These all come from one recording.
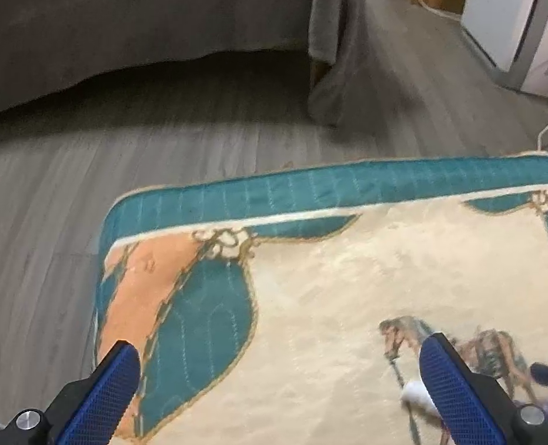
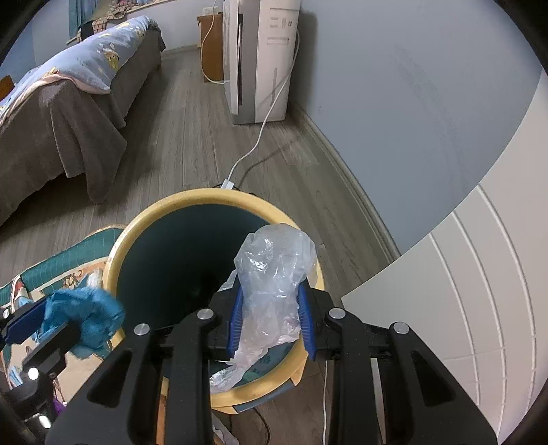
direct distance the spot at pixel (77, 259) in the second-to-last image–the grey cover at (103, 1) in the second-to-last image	51.2 centimeters.
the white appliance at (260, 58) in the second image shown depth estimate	58.8 centimeters.
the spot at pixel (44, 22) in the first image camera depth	59.0 centimeters.
